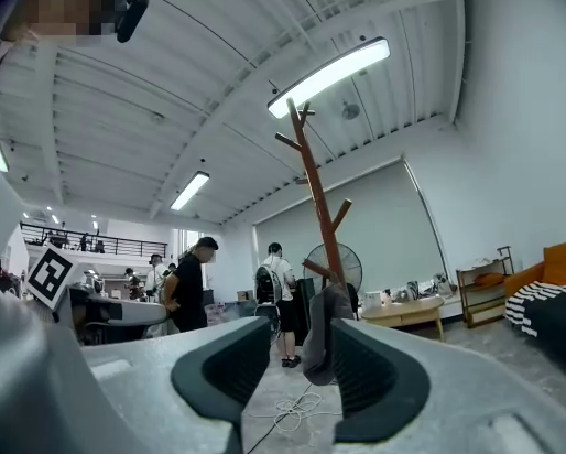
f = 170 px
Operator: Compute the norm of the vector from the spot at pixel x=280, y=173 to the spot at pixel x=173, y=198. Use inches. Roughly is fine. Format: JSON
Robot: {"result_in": 85}
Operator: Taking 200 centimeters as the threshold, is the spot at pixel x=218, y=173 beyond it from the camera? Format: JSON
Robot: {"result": true}
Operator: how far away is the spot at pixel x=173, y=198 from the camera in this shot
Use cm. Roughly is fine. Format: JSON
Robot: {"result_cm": 305}
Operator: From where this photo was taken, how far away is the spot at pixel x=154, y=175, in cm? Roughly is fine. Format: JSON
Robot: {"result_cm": 235}
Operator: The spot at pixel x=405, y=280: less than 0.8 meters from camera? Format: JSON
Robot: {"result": false}
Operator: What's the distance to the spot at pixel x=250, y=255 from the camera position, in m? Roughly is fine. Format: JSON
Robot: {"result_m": 3.80}
